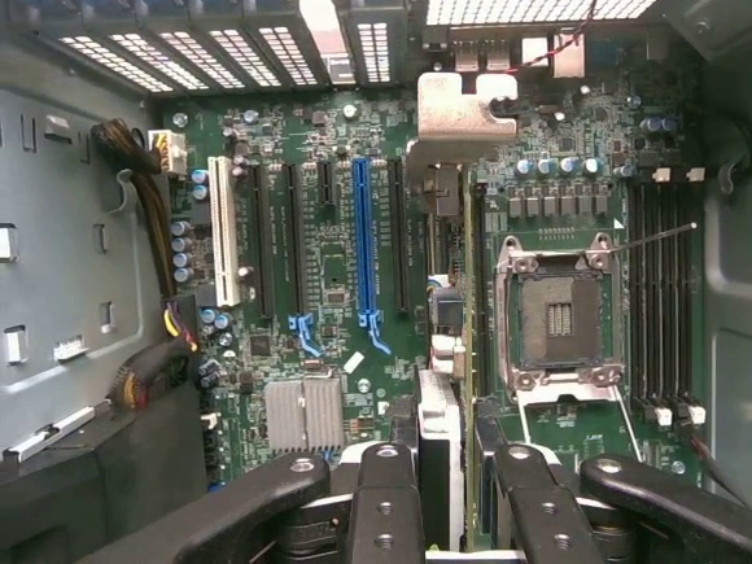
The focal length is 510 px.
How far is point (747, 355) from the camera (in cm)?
27.9
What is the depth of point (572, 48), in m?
0.27
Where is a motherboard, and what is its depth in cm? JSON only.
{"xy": [332, 288], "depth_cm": 30.7}
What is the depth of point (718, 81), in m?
0.29
